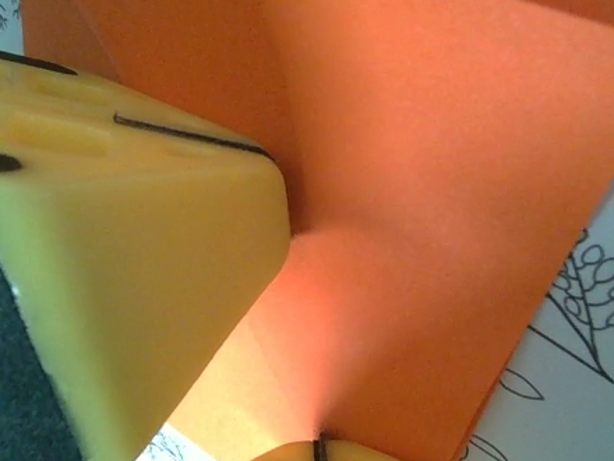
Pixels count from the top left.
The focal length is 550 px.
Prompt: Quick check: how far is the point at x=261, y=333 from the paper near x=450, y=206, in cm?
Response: ~4.0 cm

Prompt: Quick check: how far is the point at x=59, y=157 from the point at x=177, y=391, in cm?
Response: ~2.8 cm

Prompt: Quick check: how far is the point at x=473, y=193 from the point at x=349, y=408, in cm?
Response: ~4.0 cm

